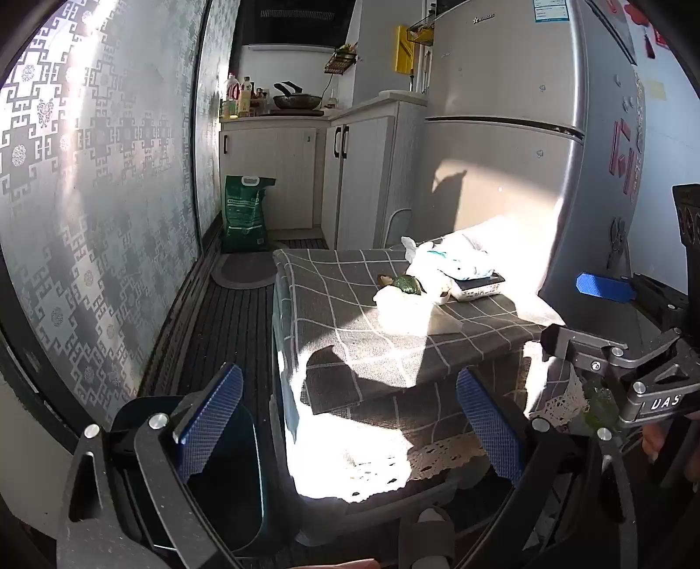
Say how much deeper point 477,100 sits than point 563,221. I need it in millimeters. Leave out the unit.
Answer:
82
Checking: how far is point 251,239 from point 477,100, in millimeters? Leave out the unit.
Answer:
1245
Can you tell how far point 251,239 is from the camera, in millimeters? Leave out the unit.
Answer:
1346
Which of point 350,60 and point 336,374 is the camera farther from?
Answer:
point 350,60
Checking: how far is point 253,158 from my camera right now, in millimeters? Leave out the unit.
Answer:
1259
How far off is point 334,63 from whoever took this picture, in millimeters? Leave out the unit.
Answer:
1179
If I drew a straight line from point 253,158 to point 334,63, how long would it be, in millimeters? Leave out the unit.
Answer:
778
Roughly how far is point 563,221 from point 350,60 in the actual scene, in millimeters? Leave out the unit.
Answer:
1519
